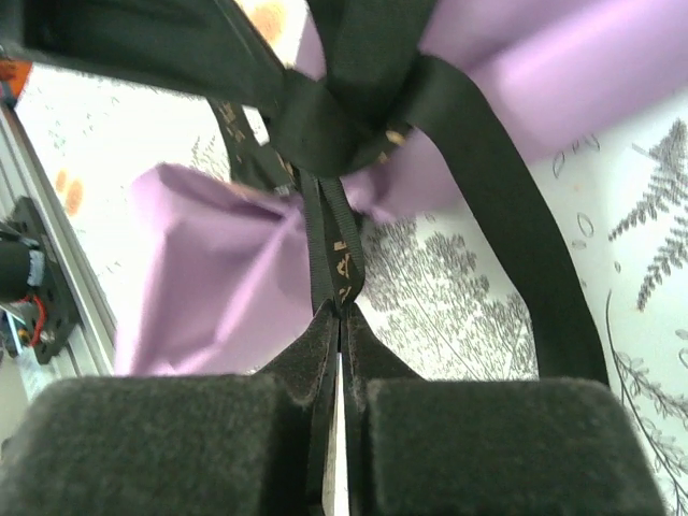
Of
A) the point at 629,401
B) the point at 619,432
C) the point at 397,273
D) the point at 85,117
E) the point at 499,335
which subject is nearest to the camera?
the point at 619,432

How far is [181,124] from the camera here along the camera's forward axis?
1.091 feet

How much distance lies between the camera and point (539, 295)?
16.5 cm

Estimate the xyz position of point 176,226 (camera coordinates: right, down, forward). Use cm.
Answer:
(-6.7, -1.2, 16.6)

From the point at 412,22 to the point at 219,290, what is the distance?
12.9 cm

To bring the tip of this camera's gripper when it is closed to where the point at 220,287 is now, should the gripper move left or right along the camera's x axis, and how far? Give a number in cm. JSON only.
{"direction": "left", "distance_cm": 5.3}

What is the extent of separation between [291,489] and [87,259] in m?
0.41

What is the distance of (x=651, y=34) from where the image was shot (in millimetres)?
133

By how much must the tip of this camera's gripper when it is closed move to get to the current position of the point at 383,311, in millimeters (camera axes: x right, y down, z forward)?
(21, 9, 66)

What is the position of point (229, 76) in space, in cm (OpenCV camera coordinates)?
(-4.0, -6.1, 14.4)

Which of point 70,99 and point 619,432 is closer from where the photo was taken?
point 619,432

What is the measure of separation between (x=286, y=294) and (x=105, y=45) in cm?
11.0

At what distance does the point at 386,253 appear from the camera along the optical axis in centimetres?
21.8

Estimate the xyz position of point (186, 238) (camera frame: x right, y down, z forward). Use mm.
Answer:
(-64, -7, 170)

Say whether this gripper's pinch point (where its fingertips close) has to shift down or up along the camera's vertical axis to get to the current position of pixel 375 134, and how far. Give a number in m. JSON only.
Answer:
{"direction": "up", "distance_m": 0.060}

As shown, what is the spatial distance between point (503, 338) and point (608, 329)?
0.04 m

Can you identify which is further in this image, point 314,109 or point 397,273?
point 397,273

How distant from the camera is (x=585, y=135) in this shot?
0.17 metres

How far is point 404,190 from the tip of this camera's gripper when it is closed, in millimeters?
56

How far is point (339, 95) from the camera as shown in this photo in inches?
5.17

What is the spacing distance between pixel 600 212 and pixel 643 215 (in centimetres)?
1.4

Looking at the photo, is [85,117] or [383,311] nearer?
[383,311]

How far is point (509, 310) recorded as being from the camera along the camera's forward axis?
0.598ft

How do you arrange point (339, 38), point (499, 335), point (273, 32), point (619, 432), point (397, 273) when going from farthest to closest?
point (273, 32) → point (397, 273) → point (499, 335) → point (339, 38) → point (619, 432)

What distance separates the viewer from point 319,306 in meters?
0.15

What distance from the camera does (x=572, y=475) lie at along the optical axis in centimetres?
3.0
